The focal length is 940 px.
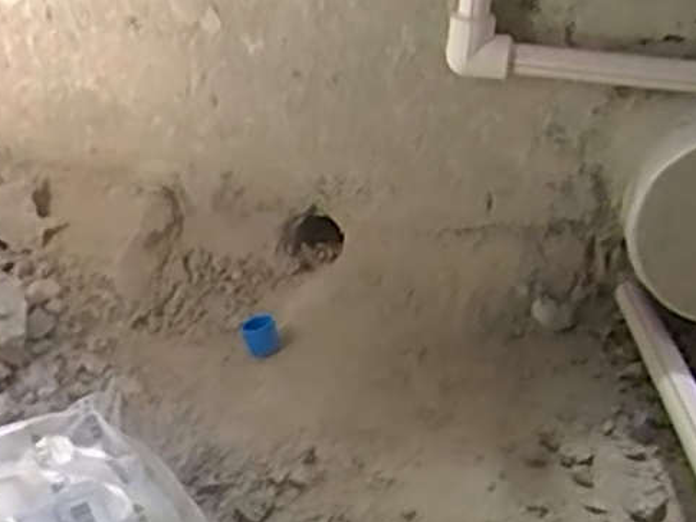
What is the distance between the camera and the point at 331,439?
1.856ft

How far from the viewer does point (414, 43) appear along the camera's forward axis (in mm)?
655

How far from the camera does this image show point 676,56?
613 mm

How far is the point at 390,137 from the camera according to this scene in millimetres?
691

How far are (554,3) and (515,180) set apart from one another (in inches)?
5.01

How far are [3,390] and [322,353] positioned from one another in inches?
8.11

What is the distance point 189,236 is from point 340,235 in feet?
0.387

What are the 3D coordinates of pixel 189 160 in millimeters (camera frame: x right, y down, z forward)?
(-121, -77, 715)

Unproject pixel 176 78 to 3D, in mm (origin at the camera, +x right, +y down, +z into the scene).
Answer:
(-127, -134, 686)

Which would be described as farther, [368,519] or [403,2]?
[403,2]

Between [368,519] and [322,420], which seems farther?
[322,420]

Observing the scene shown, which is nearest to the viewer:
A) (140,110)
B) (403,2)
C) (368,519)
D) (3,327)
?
(368,519)

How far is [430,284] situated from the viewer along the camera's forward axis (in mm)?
688

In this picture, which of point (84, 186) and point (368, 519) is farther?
point (84, 186)

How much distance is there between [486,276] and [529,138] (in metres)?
0.104

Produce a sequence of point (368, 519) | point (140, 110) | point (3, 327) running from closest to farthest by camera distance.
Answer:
point (368, 519) < point (3, 327) < point (140, 110)

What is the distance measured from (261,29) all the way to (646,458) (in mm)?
377

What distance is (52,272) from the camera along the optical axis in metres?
0.680

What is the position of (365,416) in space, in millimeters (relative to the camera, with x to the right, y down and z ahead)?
(11, 94, 577)

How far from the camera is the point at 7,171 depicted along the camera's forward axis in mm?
741

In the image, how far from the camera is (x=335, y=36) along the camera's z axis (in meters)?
0.658

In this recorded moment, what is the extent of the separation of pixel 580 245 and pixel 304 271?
206mm

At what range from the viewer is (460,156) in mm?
686
